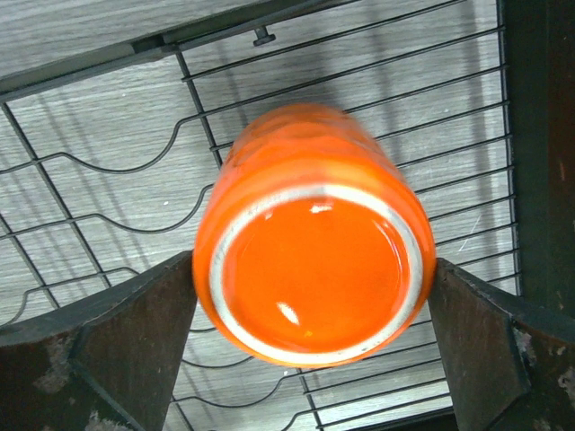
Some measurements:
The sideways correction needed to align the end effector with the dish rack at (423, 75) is 2.4 inches right.
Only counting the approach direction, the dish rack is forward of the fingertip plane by 4.4 inches.
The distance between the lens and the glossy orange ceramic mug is 4.7 inches.
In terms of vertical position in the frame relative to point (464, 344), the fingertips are further up.
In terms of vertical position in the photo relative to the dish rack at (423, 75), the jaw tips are further down.
